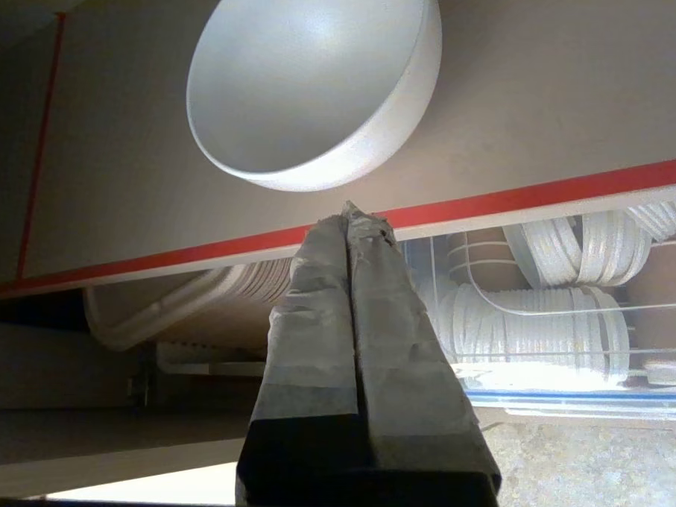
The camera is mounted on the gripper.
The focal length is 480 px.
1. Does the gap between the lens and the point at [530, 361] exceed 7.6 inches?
Yes
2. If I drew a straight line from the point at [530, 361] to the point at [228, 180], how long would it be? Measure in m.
Around 0.258 metres
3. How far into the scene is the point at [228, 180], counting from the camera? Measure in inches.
Around 11.2 inches
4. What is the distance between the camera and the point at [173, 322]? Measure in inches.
Around 16.9 inches
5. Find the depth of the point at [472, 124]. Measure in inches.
Around 8.8 inches
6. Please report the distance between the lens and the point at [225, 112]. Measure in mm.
Around 227 millimetres
